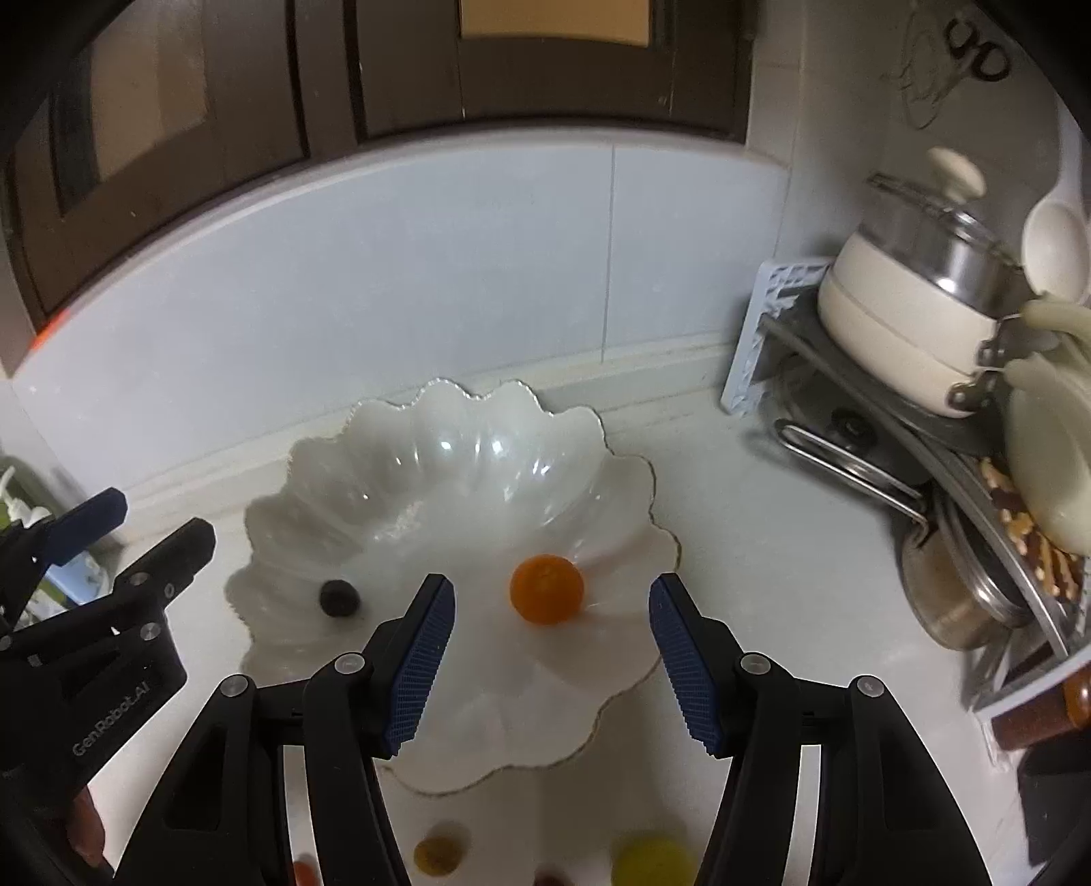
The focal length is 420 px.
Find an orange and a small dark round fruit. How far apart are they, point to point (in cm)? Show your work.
Orange: pixel (547, 588), depth ≈ 24.3 cm
Small dark round fruit: pixel (339, 598), depth ≈ 24.8 cm
Offset in the image plane ≈ 14.1 cm
Depth offset = 24.8 - 24.3 = 0.5 cm
Total distance = sqrt(offset in the image plane^2 + depth offset^2) = sqrt(14.1^2 + 0.5^2) = 14.1 cm
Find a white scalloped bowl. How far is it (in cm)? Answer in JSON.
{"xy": [273, 505], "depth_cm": 25.7}
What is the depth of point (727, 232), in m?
0.308
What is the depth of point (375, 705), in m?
0.064
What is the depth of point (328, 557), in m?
0.280
